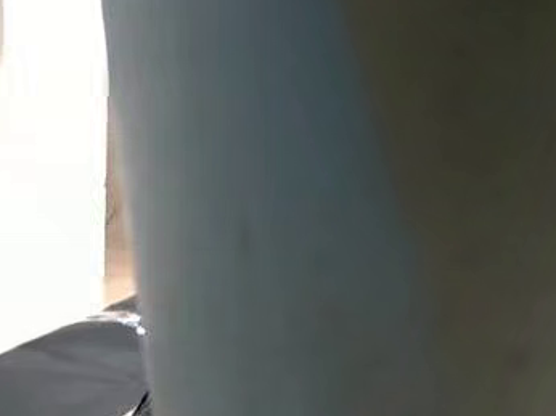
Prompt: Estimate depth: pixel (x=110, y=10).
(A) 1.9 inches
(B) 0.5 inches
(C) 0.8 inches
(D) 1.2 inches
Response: A

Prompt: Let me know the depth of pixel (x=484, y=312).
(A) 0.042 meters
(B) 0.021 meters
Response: A

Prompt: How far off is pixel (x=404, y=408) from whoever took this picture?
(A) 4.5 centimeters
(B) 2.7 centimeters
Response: A

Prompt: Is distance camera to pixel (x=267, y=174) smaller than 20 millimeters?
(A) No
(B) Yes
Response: A

